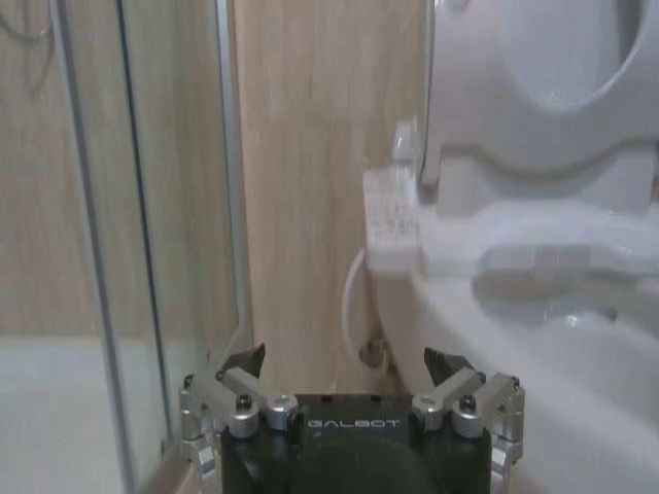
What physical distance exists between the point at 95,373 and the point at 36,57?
2.100 ft

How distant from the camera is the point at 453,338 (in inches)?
15.28

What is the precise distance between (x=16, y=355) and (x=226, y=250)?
63.3 cm

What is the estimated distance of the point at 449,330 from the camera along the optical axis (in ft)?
1.305

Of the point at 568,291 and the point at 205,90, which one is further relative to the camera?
the point at 205,90

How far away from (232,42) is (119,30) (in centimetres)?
36.6

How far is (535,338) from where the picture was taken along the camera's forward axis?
0.540 meters

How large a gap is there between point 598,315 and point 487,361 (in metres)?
0.334

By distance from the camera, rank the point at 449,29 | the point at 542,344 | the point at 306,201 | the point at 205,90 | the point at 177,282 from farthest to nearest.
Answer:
1. the point at 306,201
2. the point at 205,90
3. the point at 177,282
4. the point at 542,344
5. the point at 449,29

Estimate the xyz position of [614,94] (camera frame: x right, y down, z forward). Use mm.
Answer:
(415, -170, 476)

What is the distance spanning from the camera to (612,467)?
23.4 cm

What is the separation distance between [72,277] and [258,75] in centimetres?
69.4

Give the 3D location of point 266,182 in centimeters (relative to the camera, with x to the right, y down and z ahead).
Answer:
(-17.1, -13.7, 89.8)

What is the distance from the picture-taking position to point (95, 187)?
46.2 centimetres

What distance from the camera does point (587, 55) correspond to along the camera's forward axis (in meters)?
0.523

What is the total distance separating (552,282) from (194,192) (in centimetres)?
71.4

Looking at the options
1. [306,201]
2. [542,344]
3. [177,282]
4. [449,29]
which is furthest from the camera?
[306,201]

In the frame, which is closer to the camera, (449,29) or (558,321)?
(449,29)

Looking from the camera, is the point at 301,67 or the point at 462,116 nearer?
the point at 462,116

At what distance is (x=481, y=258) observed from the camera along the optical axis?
507mm

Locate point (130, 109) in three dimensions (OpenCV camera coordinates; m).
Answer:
(-0.306, -0.163, 0.512)

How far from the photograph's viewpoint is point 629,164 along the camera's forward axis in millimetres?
506

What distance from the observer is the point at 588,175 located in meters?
0.519
